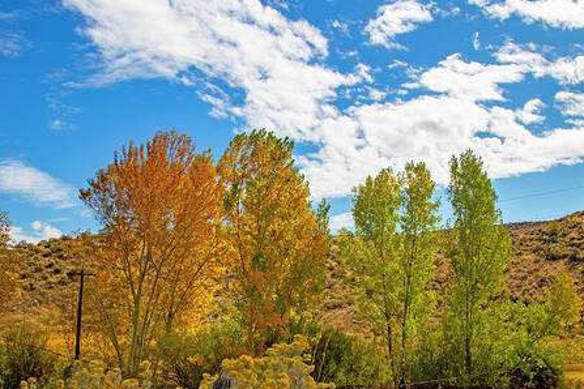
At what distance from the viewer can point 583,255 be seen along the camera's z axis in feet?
145

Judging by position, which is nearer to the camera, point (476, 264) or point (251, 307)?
point (251, 307)

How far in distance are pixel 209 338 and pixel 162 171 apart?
7.45m

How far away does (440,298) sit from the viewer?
58.9ft

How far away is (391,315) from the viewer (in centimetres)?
1677

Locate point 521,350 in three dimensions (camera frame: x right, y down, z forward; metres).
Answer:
(8.99, 6.11, 16.19)

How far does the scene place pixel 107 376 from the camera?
6847 millimetres

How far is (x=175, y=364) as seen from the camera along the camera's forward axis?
17.1 metres

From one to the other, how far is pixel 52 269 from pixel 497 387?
4930cm

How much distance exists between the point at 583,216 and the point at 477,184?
51338mm

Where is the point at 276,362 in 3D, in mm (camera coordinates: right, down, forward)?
(-242, 2640, 6643)

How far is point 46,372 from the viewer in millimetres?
14148

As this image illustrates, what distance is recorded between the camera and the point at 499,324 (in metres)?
16.9

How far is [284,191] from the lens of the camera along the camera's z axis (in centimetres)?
1488

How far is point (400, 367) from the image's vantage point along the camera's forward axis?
16.5 metres

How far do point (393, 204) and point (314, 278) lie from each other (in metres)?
4.57

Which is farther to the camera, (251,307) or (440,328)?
(440,328)

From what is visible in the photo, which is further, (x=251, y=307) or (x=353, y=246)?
(x=353, y=246)

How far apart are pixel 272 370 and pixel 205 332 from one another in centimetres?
1297

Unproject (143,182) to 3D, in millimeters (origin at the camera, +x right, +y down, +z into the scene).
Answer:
(-5160, -419, 14927)

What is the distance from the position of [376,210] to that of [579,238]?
144 feet
